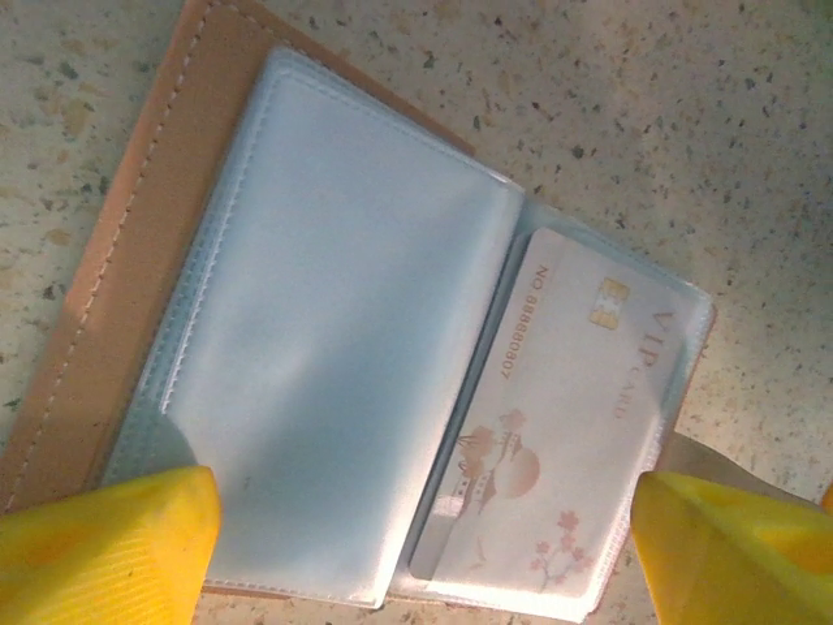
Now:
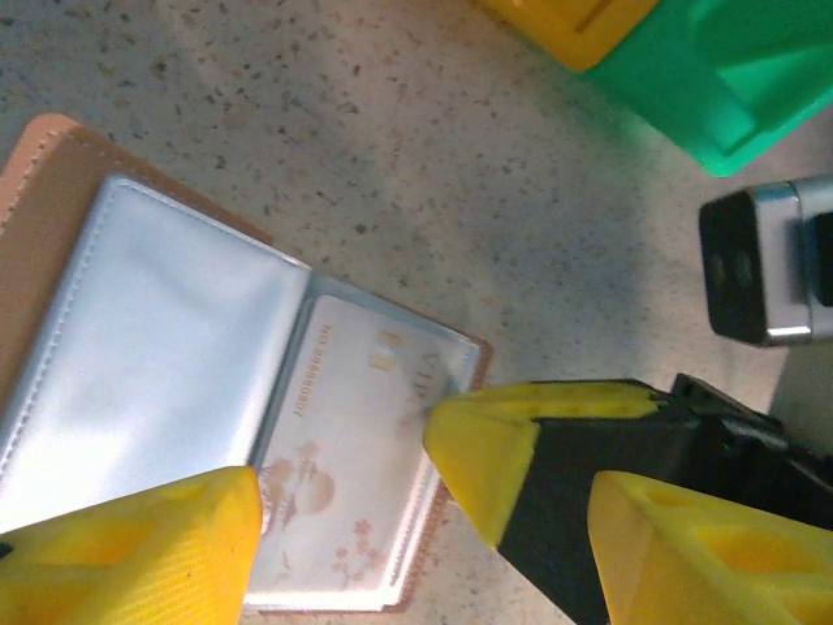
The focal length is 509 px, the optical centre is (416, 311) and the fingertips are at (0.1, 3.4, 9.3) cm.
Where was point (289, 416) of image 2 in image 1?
[494, 376]
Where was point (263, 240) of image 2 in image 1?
[464, 150]
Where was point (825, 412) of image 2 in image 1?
out of view
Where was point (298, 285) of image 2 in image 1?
[508, 211]
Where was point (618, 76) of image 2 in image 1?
out of view
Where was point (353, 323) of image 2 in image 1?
[573, 266]
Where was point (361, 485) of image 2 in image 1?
[570, 468]
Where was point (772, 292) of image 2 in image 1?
out of view
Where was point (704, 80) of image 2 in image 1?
out of view
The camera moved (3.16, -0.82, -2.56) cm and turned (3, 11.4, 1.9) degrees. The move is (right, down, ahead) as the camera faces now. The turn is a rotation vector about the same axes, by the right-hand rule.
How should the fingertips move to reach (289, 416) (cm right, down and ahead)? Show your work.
Match in image 1: (494, 376)
Lens distortion: small
Without the rotation = (494, 376) rotated by (-3, -11.4, -1.9) degrees = (395, 402)
Parallax in x = 395 - 289 = 106 px
Pixels from centre = 395 - 416 = -21 px
Depth = (focal length × move right - pixels from centre × move ahead) / parallax = (509 × 3.16 - (-21) × (-2.56)) / 106 = (1608.44 - 53.76) / 106 = 1554.68 / 106 = 14.7 cm
Right of the camera = (x - centre x) × depth / focal length = (289 - 416) × 14.7 / 509 = -3.7 cm
Down from the camera = (y - centre y) × depth / focal length = (416 - 311) × 14.7 / 509 = 3.0 cm
From the fingertips = (right, down, depth) - fingertips = (-3.7, 3.0, 14.7) - (0.1, 3.4, 9.3) = (-3.8, -0.4, 5.4) cm
Between the fingers? no
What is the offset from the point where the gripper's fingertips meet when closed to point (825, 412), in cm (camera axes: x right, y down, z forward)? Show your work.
Match in image 1: out of view, so can't triangulate
Depth ≈ 12.9 cm
Right of the camera = (x - centre x) × depth / focal length = (825 - 416) × 12.9 / 509 = 10.4 cm
Down from the camera = (y - centre y) × depth / focal length = (412 - 311) × 12.9 / 509 = 2.6 cm
From the fingertips = (right, down, depth) - fingertips = (10.4, 2.6, 12.9) - (0.1, 3.4, 9.3) = (10.3, -0.8, 3.6) cm
Between the fingers? no
